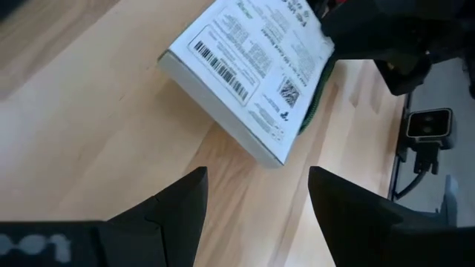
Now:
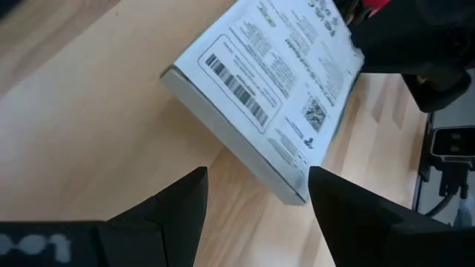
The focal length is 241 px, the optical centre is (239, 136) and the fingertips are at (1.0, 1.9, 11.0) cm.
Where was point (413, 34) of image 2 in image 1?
[372, 23]
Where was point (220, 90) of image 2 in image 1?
[207, 71]
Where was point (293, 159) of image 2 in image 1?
[271, 129]
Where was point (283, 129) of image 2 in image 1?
[262, 103]
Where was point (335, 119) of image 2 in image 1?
[308, 97]
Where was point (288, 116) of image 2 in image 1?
[265, 92]
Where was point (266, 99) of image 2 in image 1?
[245, 78]
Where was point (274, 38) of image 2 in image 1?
[252, 28]
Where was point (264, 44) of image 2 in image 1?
[243, 33]
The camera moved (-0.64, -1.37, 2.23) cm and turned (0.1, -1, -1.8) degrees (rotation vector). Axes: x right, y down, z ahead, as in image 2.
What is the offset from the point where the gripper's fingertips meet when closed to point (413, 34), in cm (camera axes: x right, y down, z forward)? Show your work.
In image 1: (372, 23)
Lens distortion: small
With the camera's turn undone = (372, 23) rotated by (-0.1, 1, 1.8) degrees = (381, 27)
Parallax in x = 381 − 413 = -32 px
Pixels from centre = 381 − 239 = 142 px
Depth = (focal length × move right − pixels from centre × move ahead) ÷ parallax = (241 × (-0.64) − 142 × 2.23) ÷ (-32) = (-154.24 − 316.66) ÷ (-32) = -470.9 ÷ (-32) = 14.7 cm
Right of the camera ≈ 10.8 cm
Down from the camera ≈ -6.3 cm
From the fingertips = (right, down, depth) − fingertips = (10.8, -6.3, 14.7) − (1.0, 1.9, 11.0) = (9.8, -8.2, 3.7) cm
Between the fingers? no
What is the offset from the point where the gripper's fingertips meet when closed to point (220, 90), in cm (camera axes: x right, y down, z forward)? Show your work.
In image 1: (207, 71)
Lens distortion: small
With the camera's turn undone = (207, 71) rotated by (-0.1, 1, 1.8) degrees = (213, 71)
Parallax in y = 71 − 90 = -19 px
Pixels from centre = 71 − 136 = -65 px
Depth = (focal length × move down − pixels from centre × move ahead) ÷ parallax = (241 × (-1.37) − (-65) × 2.23) ÷ (-19) = (-330.17 − (-144.95)) ÷ (-19) = -185.22 ÷ (-19) = 9.7 cm
Right of the camera = (x − centre x) × depth ÷ focal length = (220 − 239) × 9.7 ÷ 241 = -0.8 cm
Down from the camera = (y − centre y) × depth ÷ focal length = (90 − 136) × 9.7 ÷ 241 = -1.9 cm
From the fingertips = (right, down, depth) − fingertips = (-0.8, -1.9, 9.7) − (1.0, 1.9, 11.0) = (-1.8, -3.8, -1.3) cm
Between the fingers? no
